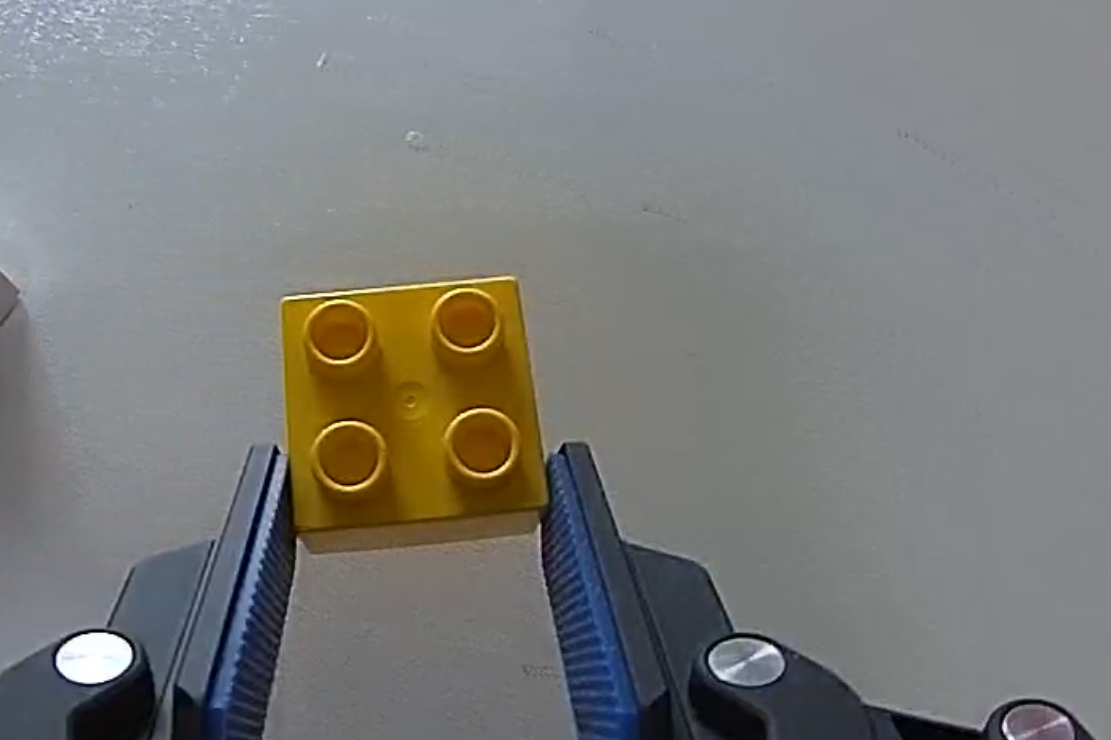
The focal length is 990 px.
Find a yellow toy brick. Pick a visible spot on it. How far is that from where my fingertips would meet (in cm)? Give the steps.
Where the fingertips would meet: at (420, 506), depth ≈ 12.9 cm
Yellow toy brick: at (408, 385), depth ≈ 12.2 cm
Forward = object depth - fingertip depth = 12.2 - 12.9 = -0.7 cm
Right of the fingertips ≈ -0.2 cm
Down from the fingertips ≈ -1.8 cm
Total distance = √(forward² + right² + down²) = √((-0.7)² + (-0.2)² + (-1.8)²) = 1.9 cm
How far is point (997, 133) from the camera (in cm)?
19.6
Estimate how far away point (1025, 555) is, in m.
0.154
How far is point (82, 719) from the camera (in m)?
0.072
